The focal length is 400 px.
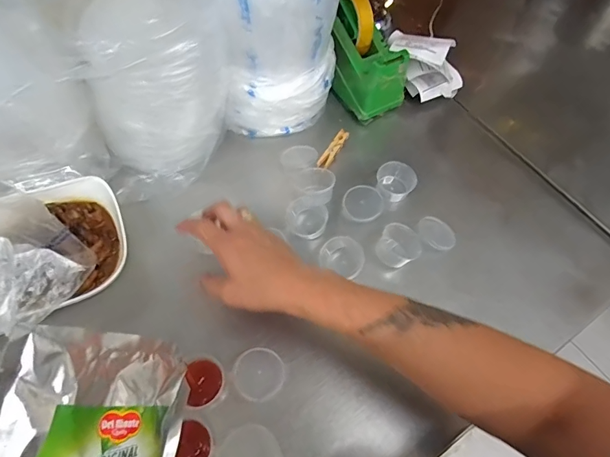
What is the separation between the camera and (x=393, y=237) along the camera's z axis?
19.53 inches

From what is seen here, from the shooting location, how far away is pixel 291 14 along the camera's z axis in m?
0.419

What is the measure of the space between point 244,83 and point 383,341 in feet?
1.172

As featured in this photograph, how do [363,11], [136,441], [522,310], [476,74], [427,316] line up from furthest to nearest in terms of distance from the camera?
[476,74] > [363,11] > [522,310] > [427,316] > [136,441]

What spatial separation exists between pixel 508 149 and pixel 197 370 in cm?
52.4

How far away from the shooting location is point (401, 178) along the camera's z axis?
1.762 ft

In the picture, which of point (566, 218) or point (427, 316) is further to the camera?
point (566, 218)

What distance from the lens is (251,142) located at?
0.613m

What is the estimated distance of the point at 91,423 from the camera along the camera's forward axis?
0.268 metres

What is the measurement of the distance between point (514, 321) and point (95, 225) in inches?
19.72

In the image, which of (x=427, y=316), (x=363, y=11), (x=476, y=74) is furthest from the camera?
(x=476, y=74)

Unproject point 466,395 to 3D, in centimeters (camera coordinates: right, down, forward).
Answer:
(12.2, 12.6, 30.3)

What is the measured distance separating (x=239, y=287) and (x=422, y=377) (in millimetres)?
165

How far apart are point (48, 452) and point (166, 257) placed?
11.45 inches

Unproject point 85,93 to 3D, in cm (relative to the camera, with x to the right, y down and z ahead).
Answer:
(-23.2, -14.3, 42.7)

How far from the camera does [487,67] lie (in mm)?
984

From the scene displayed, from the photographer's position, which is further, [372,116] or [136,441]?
[372,116]

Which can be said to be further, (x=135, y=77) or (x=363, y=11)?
(x=363, y=11)

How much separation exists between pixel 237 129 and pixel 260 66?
12.3 centimetres

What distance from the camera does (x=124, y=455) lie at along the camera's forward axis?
0.917ft

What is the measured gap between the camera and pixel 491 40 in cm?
90.3

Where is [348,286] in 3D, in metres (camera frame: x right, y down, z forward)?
(0.037, 0.050, 0.348)

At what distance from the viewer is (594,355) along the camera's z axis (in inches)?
60.40
